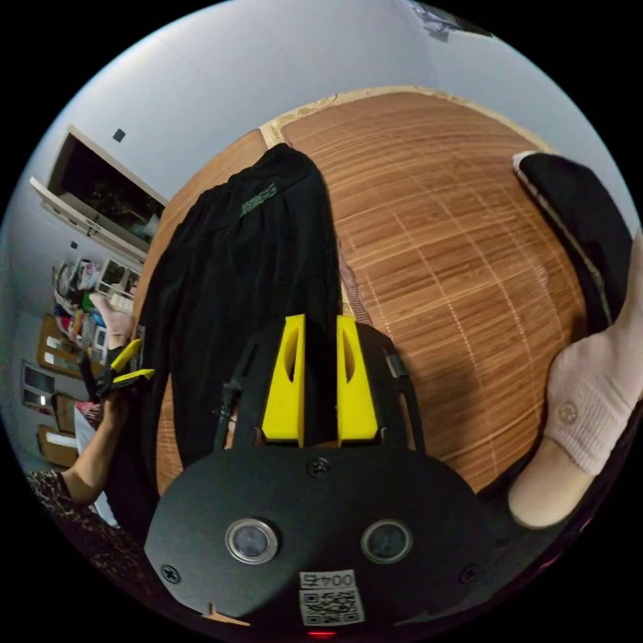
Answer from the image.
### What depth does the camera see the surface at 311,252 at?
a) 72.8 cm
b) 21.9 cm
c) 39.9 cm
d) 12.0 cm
b) 21.9 cm

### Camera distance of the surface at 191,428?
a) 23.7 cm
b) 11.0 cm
a) 23.7 cm

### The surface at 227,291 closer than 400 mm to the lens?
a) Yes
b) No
a) Yes

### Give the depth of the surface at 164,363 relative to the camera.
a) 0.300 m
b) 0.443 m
a) 0.300 m

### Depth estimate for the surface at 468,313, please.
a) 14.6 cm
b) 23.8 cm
a) 14.6 cm

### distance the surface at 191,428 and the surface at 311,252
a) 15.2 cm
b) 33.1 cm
b) 33.1 cm

